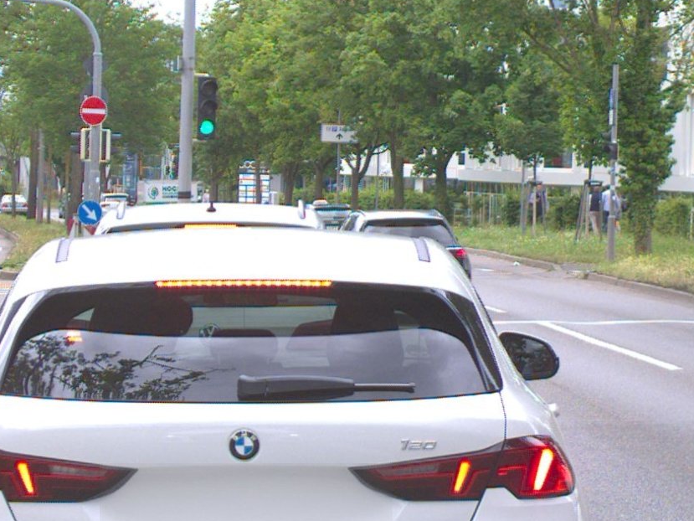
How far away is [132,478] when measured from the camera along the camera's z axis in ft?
22.3

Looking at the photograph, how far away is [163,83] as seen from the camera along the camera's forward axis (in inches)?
2681

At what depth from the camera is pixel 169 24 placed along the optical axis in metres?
67.2

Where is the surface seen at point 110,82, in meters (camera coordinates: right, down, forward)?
(-5.37, -4.00, 64.95)

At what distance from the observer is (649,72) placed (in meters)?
65.2

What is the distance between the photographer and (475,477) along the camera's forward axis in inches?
270

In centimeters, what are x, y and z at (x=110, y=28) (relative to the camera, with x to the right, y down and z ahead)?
(-538, -524, 6533)

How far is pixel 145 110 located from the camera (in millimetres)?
66919

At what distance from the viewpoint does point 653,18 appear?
227 feet

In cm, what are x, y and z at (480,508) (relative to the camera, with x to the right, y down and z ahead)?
(32, 60, 698)

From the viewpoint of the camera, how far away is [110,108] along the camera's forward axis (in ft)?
193

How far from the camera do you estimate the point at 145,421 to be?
6.81 metres
